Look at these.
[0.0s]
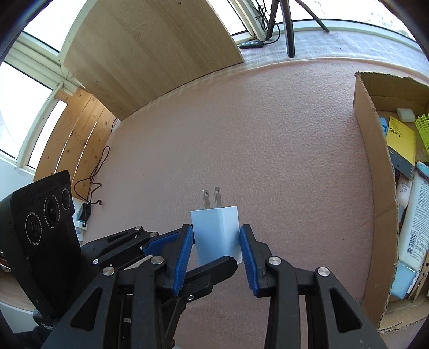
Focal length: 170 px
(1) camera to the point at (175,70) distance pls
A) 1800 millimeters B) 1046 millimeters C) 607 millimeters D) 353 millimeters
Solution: D)
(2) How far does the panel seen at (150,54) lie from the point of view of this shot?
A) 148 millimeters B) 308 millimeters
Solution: B)
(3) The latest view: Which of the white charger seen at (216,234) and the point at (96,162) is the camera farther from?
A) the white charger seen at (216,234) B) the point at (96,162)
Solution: B)
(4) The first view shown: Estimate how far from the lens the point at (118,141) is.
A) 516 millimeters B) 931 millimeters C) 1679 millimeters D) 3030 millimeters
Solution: A)
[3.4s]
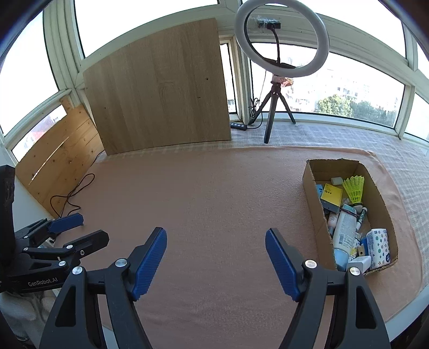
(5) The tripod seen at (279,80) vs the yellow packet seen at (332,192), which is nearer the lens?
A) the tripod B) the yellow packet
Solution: B)
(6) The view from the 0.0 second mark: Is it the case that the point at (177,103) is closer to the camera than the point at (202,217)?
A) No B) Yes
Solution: A)
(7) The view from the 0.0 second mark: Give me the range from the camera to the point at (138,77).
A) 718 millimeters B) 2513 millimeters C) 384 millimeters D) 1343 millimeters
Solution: C)
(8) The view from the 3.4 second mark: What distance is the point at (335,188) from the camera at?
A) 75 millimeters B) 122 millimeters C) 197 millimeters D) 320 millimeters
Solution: D)
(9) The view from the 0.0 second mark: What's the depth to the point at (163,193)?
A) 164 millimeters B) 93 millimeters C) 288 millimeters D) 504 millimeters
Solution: C)
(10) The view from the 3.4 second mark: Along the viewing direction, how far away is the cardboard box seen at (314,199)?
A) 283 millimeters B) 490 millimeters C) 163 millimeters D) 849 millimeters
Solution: A)
